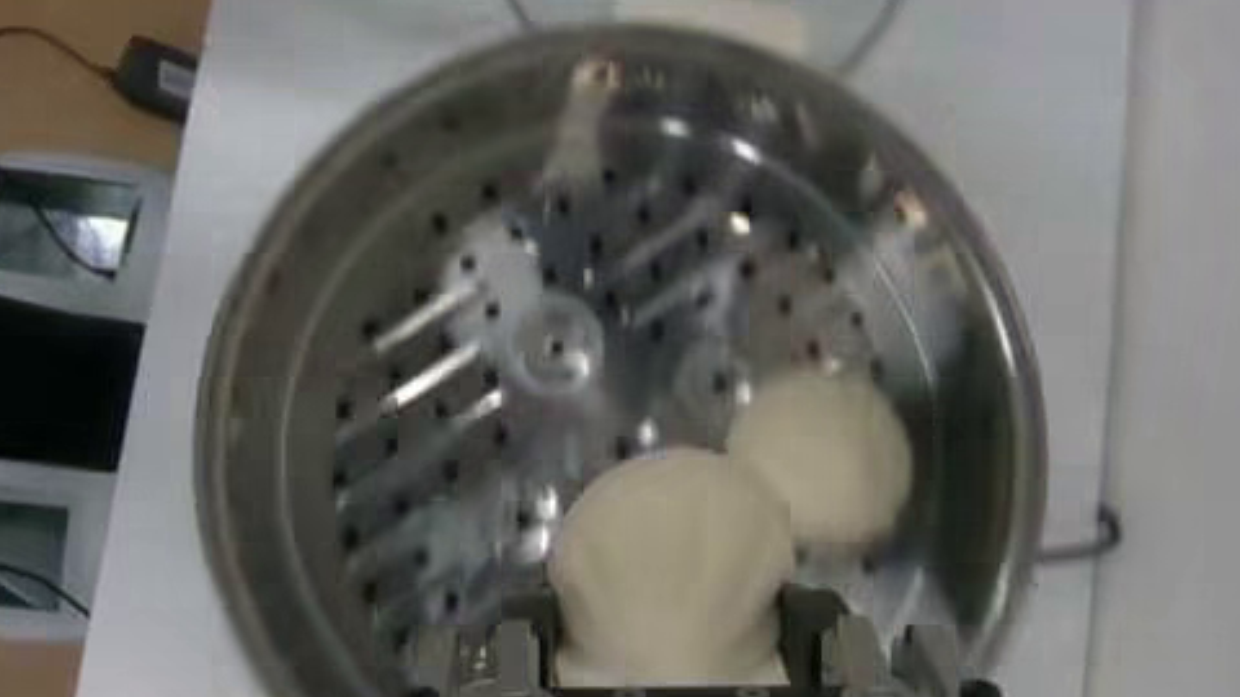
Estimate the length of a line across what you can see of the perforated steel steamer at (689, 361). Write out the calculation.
Actual size ≈ 28.9 cm
Edges: (199, 457), (1011, 299)
Size in the image = sqrt((1011 - 199)^2 + (457 - 299)^2) = 827 px
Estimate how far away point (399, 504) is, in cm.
35.4
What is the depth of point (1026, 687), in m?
0.517
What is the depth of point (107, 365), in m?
0.937
